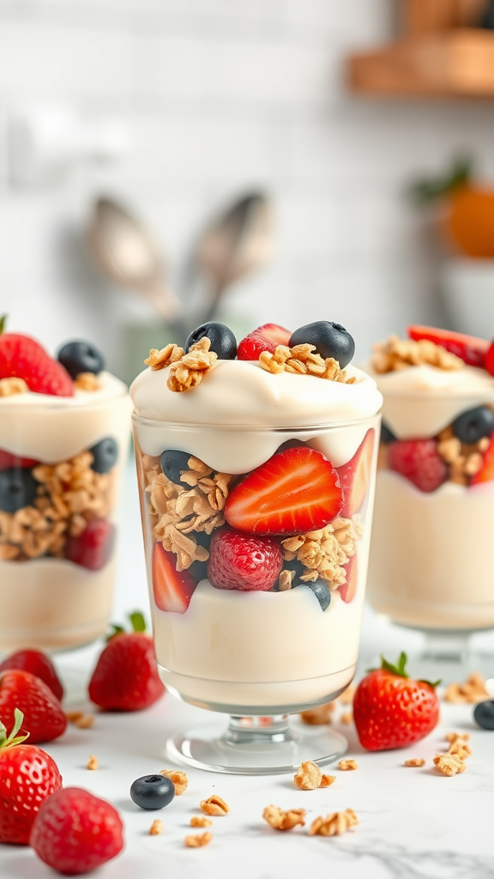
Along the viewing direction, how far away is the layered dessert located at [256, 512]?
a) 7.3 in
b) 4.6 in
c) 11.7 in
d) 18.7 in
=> d
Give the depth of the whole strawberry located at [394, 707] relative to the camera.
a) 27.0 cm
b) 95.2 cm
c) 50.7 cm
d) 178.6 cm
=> c
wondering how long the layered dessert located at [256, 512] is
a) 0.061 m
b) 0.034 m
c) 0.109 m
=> c
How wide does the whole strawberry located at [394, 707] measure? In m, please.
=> 0.025 m.
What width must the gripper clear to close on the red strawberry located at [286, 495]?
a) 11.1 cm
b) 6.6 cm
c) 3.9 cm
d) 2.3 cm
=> d
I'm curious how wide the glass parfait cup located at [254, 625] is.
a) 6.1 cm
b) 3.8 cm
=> a
